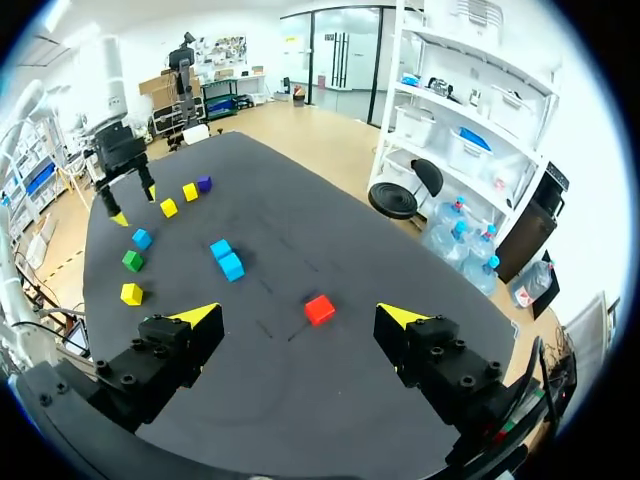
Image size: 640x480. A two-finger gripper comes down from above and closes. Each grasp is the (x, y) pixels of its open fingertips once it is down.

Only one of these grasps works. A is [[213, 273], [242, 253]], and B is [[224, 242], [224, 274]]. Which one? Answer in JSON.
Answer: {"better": "A", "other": "finger_hits_object"}

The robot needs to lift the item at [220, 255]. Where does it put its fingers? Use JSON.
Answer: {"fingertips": [[215, 270], [240, 256]]}

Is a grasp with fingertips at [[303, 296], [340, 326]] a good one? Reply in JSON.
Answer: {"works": true}

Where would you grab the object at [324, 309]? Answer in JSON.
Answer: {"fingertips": [[297, 308], [339, 320]]}

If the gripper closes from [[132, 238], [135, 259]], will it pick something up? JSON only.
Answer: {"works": false, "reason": "slips"}

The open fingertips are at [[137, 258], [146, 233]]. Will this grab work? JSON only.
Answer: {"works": false, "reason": "blocked"}

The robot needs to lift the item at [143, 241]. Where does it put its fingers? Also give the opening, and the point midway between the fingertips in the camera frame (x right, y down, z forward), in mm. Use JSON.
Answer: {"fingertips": [[135, 250], [153, 234]], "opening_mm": 58, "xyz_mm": [-358, 20, 367]}

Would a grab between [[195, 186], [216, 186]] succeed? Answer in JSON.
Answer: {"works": true}

